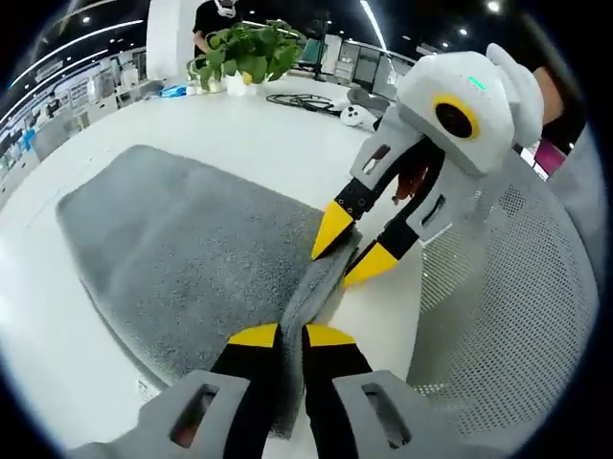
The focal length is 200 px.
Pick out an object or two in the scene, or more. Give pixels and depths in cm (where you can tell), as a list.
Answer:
- grey towel (182, 249): 13.3 cm
- white controller (356, 116): 42.8 cm
- white mesh chair (498, 316)
- white table (249, 143): 29.3 cm
- potted plant (249, 49)

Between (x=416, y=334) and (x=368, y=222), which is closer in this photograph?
(x=416, y=334)

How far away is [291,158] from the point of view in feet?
0.913

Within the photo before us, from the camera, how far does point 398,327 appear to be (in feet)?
0.445

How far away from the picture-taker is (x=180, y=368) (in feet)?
0.260

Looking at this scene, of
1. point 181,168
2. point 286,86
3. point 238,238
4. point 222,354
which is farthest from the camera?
point 286,86

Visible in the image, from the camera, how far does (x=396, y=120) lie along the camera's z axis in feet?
0.383

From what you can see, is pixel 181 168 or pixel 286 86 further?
pixel 286 86

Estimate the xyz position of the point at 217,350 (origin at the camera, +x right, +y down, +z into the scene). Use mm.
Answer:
(-46, 66, 94)

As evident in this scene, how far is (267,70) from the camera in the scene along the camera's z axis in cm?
45.2

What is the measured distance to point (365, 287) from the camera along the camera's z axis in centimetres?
15.7

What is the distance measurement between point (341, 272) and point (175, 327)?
0.122 meters

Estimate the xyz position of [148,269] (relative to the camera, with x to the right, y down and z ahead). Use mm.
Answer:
(-109, 26, 115)

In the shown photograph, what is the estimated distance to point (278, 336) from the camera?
9.9 centimetres

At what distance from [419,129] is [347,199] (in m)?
0.075

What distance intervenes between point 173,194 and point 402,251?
0.679ft

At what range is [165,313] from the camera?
3.91 inches

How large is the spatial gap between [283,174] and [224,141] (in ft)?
0.448
